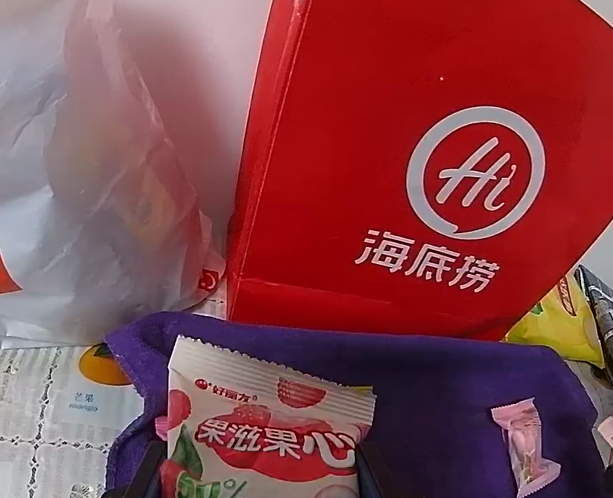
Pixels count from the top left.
In the comparison between pixel [264, 134] and pixel [307, 328], the closer to the camera is pixel [264, 134].
Between pixel [275, 345] and pixel [271, 164], the one that comes first in depth is pixel [271, 164].
Of pixel [194, 28] and pixel [556, 70], the camera is closer to pixel [556, 70].
The segment joining pixel [307, 328] and pixel [556, 70] has a length of 20.7 cm.
Straight-line distance, pixel [194, 28] to pixel [14, 382]: 25.0 cm.
From pixel [275, 345] to pixel [264, 134] it is 12.2 cm.
From the lens, pixel [14, 382] is about 20.4 cm away.
